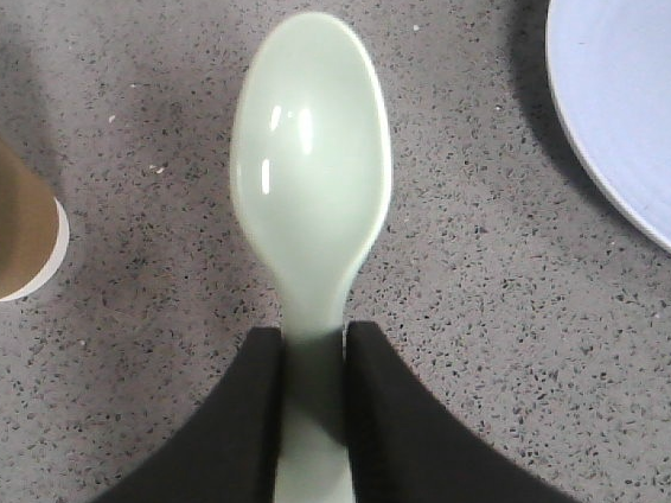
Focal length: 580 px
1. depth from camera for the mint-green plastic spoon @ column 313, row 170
12.0 centimeters.
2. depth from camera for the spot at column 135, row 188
27.8 centimeters.
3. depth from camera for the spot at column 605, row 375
26.0 centimeters.
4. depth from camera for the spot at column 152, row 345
26.1 centimeters.
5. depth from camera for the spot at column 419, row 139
28.6 centimeters.
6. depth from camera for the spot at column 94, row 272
26.9 centimeters.
